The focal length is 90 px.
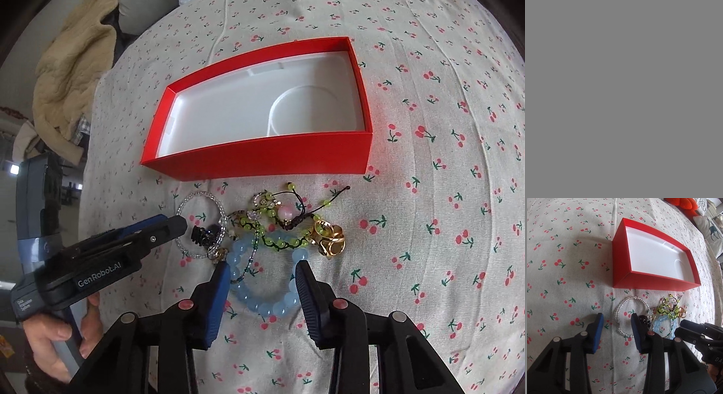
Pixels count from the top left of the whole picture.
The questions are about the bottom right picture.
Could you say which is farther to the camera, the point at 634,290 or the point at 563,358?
the point at 634,290

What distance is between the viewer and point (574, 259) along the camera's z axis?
0.361ft

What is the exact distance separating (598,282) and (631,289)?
52 mm

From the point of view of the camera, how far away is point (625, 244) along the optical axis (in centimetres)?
9.2

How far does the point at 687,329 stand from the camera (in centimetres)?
11.1

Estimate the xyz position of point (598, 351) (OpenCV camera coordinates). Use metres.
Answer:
(-0.035, 0.077, 0.108)

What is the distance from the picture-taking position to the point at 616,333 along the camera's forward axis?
12.4 centimetres

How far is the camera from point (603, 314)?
121 mm

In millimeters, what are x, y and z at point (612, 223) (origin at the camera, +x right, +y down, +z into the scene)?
(-22, -149, 145)

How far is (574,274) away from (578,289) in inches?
0.83

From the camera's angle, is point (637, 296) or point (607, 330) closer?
point (607, 330)

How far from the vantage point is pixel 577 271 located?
0.360 ft

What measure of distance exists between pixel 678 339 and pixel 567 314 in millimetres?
128

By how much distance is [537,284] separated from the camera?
84 mm

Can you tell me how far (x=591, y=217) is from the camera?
12.8cm

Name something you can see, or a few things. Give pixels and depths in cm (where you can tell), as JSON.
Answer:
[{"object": "green bead cord bracelet", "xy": [663, 309]}, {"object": "light blue bead bracelet", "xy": [659, 323]}, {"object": "clear bead bracelet", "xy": [619, 307]}, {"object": "orange cushion", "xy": [683, 204]}, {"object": "open red box", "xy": [620, 261], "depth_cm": 10.6}]

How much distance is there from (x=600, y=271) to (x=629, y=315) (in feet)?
0.256

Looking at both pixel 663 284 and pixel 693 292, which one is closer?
pixel 663 284
